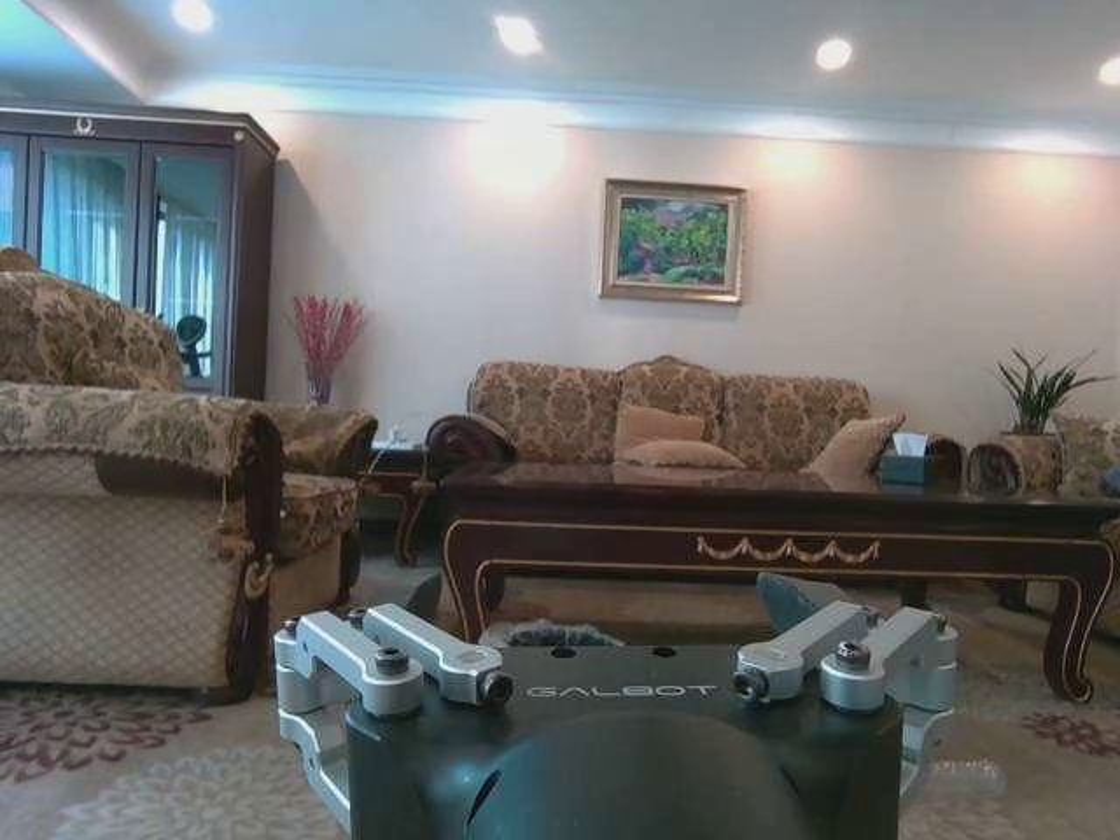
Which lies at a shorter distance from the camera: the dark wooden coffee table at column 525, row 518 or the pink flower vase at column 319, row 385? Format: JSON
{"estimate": "dark wooden coffee table"}
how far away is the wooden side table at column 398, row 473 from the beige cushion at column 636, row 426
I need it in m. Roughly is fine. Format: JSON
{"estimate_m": 1.18}
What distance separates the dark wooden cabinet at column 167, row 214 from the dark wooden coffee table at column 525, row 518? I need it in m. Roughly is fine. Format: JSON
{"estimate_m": 2.81}
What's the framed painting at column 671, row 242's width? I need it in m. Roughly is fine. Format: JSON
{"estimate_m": 0.77}
